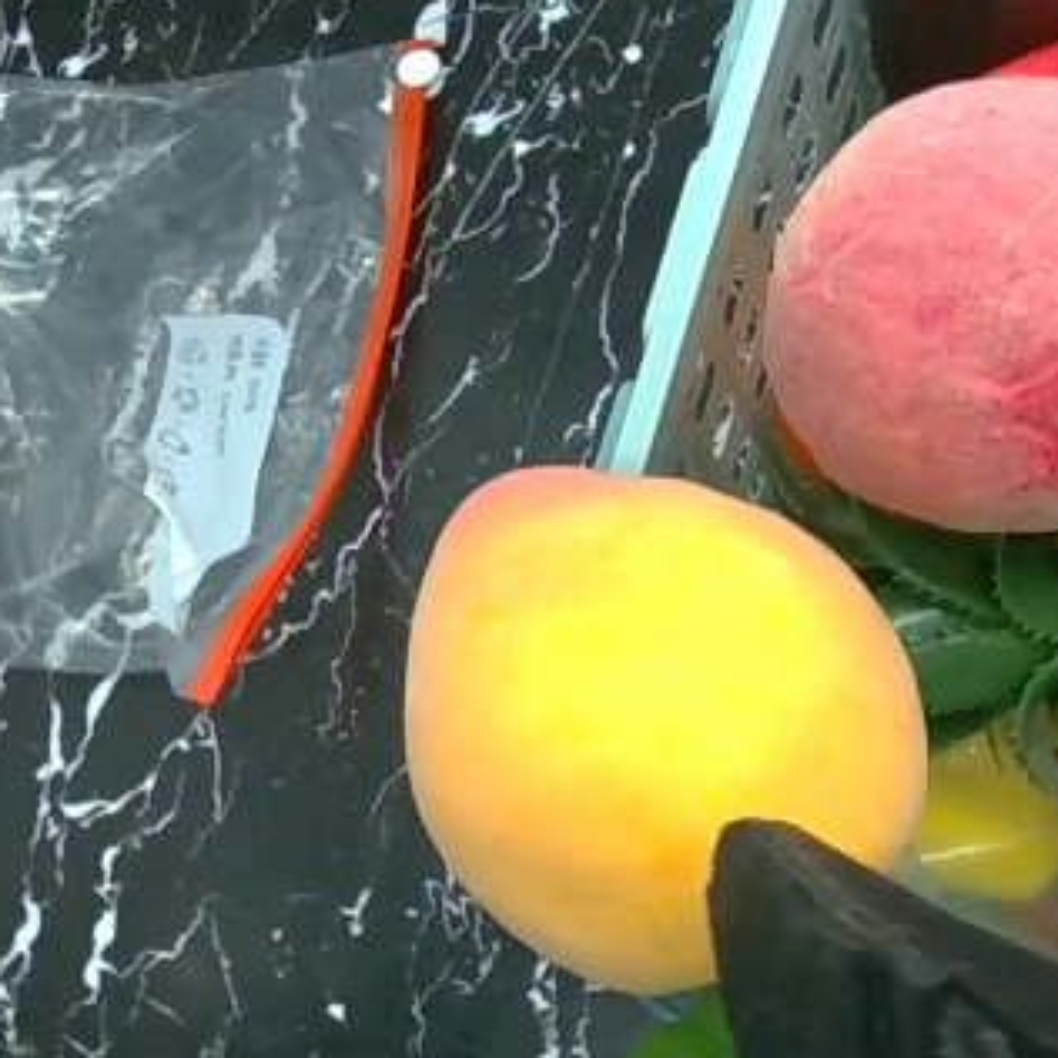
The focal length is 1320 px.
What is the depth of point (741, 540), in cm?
19.2
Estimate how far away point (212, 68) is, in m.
0.519
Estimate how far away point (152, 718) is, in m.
0.488
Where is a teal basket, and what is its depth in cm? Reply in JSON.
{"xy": [731, 215], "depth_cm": 26.8}
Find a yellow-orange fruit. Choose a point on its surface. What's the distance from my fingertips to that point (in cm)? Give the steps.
Where the fingertips would meet: pixel (342, 844), depth ≈ 14.9 cm
Yellow-orange fruit: pixel (664, 721), depth ≈ 18.1 cm
Ahead = object depth - fingertip depth = 18.1 - 14.9 = 3.2 cm
Right of the fingertips ≈ 4.2 cm
Down from the fingertips ≈ -1.3 cm
Total distance = sqrt(ahead^2 + right^2 + down^2) = sqrt(3.2^2 + 4.2^2 + (-1.3)^2) = 5.4 cm
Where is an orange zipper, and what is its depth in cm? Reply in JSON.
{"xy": [353, 410], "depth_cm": 46.2}
